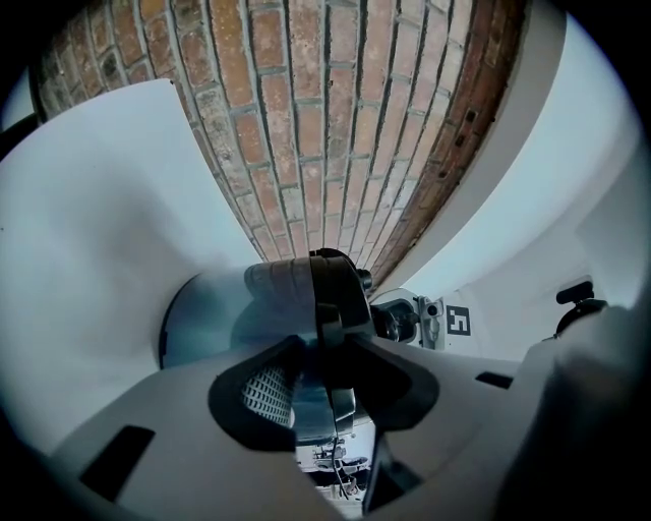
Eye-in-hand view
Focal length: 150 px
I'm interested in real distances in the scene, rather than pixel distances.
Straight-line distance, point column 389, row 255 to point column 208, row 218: 76.9 cm.
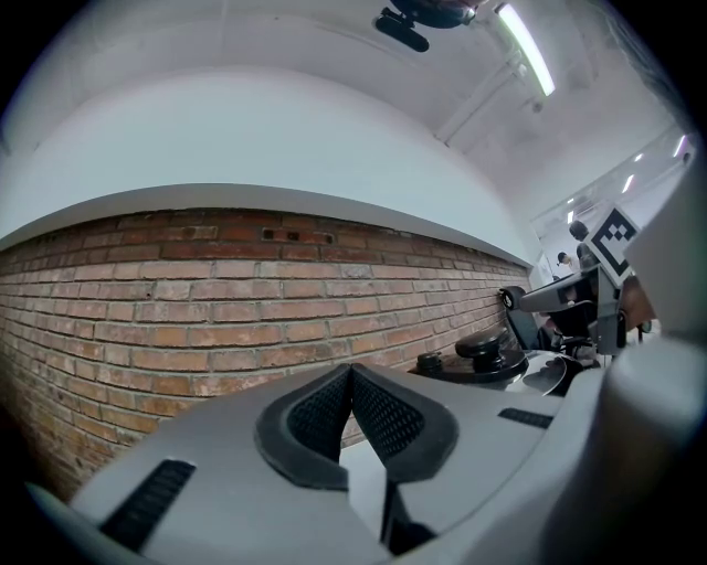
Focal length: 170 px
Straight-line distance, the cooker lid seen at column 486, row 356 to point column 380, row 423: 15.4 cm.
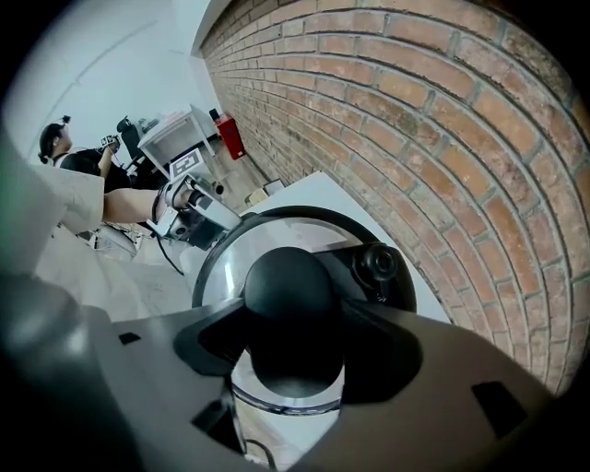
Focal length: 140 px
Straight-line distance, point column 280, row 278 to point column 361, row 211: 40.8 cm.
